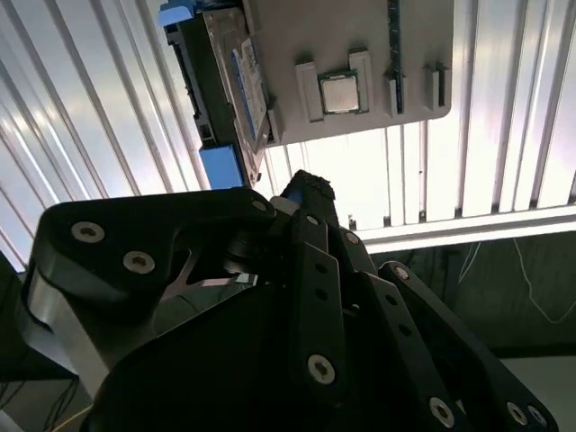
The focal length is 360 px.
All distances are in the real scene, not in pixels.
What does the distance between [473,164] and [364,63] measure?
6.46 inches

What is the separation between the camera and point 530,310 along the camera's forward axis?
1.587 m

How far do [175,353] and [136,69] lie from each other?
1.115 ft

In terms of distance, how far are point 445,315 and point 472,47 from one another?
11.69 inches

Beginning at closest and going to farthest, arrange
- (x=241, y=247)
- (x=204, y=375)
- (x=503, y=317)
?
(x=204, y=375) < (x=241, y=247) < (x=503, y=317)

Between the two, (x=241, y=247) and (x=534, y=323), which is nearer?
(x=241, y=247)

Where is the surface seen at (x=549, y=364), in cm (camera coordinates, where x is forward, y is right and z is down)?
(171.9, 128.2, 74.0)

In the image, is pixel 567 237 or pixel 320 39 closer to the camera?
pixel 320 39

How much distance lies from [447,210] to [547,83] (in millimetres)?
152

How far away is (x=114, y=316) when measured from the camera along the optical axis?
0.071 meters

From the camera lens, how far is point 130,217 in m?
0.085

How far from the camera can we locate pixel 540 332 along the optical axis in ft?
5.451

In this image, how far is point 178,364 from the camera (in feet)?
0.208

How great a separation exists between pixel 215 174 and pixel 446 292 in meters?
1.560

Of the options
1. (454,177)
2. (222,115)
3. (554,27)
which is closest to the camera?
(222,115)

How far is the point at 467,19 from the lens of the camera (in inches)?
11.90

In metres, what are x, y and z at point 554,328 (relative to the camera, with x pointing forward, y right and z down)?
(1.651, 1.257, 0.542)

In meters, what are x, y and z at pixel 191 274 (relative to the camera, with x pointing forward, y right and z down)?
(0.106, -0.028, 0.018)

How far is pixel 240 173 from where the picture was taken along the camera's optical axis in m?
0.215

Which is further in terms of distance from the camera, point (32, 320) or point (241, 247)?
point (241, 247)

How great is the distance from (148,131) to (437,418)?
14.67 inches

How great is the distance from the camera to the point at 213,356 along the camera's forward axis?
68 mm

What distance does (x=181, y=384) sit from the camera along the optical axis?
60mm
